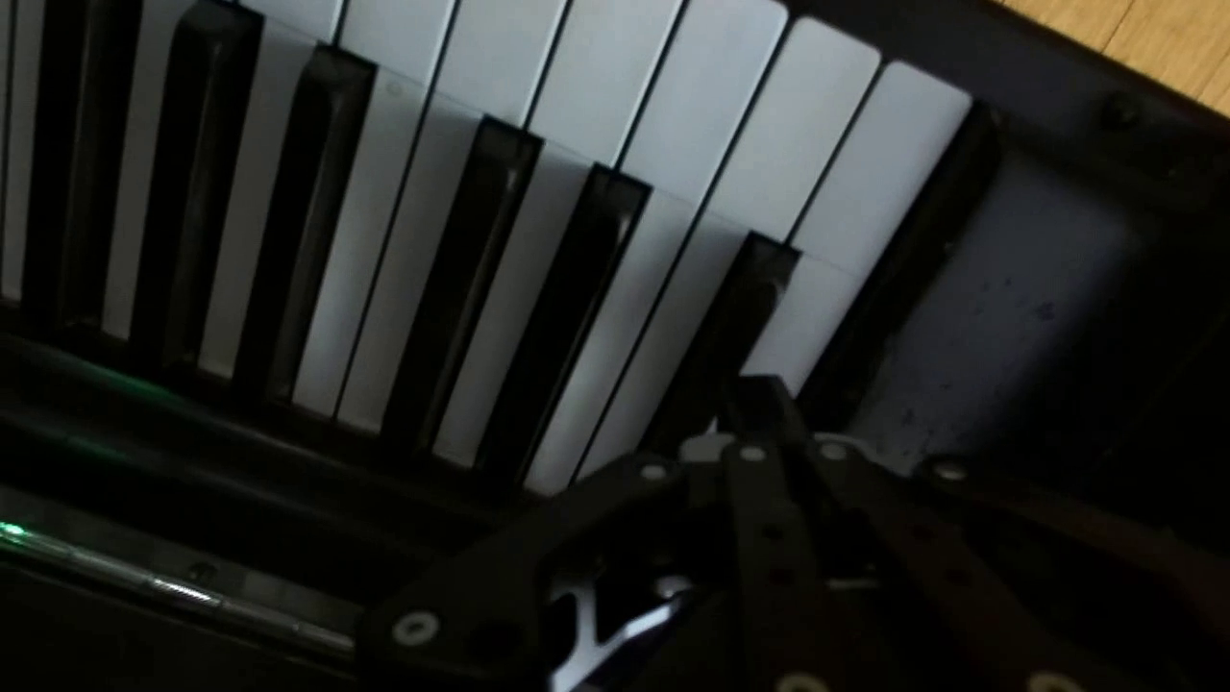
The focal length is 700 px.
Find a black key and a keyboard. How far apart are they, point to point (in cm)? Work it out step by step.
Black key: at (334, 83), depth ≈ 16.4 cm
Keyboard: at (463, 219), depth ≈ 17.8 cm
Gap across the image ≈ 4.0 cm
Depth gap = 17.8 - 16.4 = 1.4 cm
Distance = √(gap across the image² + depth gap²) = √(4.0² + 1.4²) = 4.2 cm
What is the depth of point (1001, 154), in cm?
16.3
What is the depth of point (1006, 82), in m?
0.18
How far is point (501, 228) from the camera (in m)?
0.18
